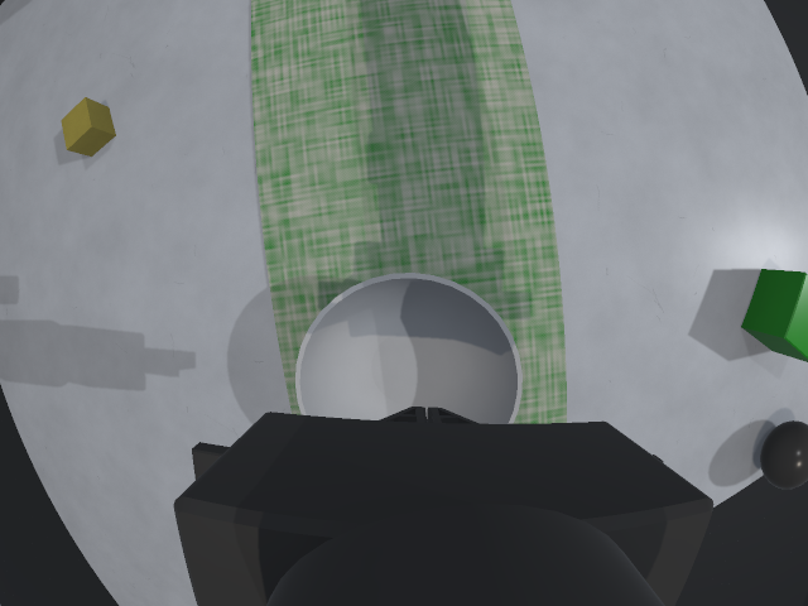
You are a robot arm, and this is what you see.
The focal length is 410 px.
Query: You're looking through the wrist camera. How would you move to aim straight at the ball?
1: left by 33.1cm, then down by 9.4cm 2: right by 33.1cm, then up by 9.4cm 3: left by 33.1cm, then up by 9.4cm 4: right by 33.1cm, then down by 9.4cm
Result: 4
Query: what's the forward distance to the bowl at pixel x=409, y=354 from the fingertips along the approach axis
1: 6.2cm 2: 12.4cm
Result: 2
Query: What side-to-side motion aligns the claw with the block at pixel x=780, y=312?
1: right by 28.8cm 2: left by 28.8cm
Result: 1
